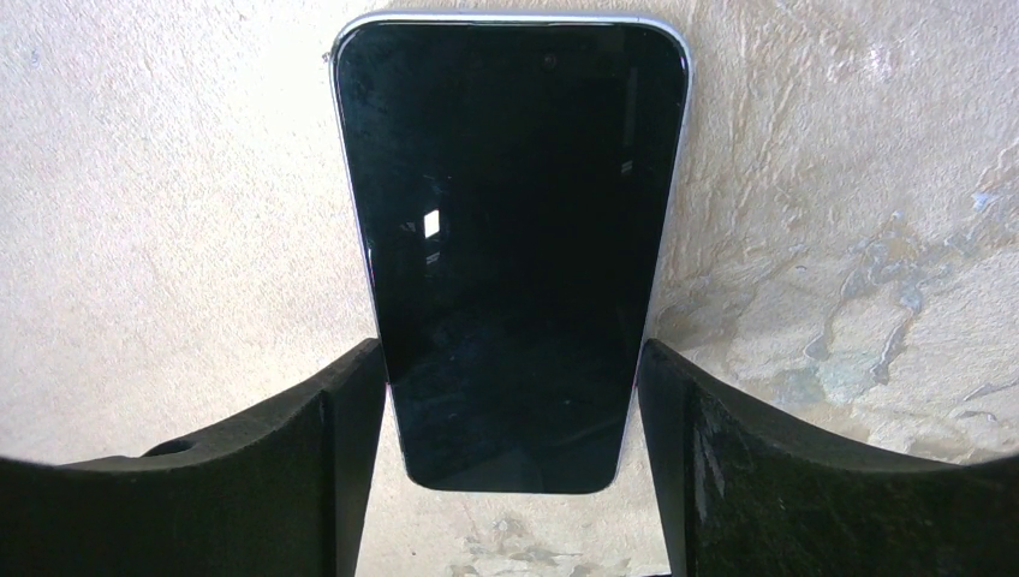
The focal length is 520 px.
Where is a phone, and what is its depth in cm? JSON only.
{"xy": [514, 113], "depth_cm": 10.8}
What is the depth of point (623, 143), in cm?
11.1
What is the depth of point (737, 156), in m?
0.12
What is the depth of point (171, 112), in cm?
12.5
